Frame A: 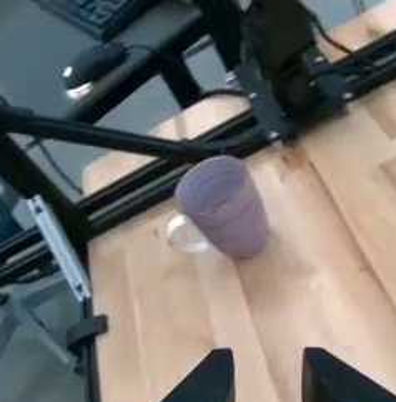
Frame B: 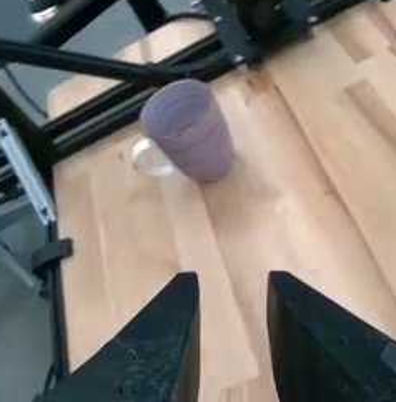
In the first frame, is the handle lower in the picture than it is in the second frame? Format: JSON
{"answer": "yes"}
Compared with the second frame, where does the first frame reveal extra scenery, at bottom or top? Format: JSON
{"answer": "top"}
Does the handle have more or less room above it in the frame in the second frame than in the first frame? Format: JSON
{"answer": "less"}
